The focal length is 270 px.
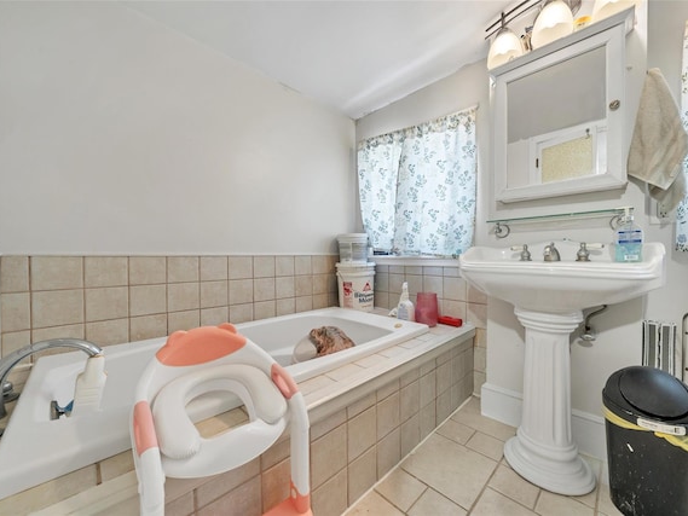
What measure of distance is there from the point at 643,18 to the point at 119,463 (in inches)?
81.6

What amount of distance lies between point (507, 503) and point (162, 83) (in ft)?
7.30

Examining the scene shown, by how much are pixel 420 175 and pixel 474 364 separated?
1.19 m

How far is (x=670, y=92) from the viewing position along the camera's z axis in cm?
86

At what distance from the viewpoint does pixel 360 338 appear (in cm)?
163

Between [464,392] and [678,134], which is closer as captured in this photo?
[678,134]

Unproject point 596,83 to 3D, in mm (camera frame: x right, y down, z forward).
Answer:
(1022, -700, 1033)

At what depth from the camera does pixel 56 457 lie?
0.57 m

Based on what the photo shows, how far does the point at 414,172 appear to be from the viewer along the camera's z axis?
5.80ft

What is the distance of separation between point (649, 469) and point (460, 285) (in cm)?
98

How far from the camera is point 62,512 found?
19.4 inches

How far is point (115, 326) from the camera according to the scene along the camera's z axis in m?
1.24

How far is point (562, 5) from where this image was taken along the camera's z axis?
109cm

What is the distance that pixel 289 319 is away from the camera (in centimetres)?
170

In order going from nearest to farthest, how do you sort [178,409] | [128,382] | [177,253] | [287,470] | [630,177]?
[178,409]
[287,470]
[630,177]
[128,382]
[177,253]

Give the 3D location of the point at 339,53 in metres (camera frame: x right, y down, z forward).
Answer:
(-0.02, -1.13, 1.51)

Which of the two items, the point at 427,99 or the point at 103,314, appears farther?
the point at 427,99

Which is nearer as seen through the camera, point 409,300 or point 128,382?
point 128,382

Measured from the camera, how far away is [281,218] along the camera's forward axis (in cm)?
178

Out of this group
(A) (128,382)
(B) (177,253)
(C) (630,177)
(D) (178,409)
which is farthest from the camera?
(B) (177,253)

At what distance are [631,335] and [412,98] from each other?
1.73 m

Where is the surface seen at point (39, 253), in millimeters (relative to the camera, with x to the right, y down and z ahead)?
(-1156, -18, 1115)

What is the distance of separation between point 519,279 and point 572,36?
104 centimetres
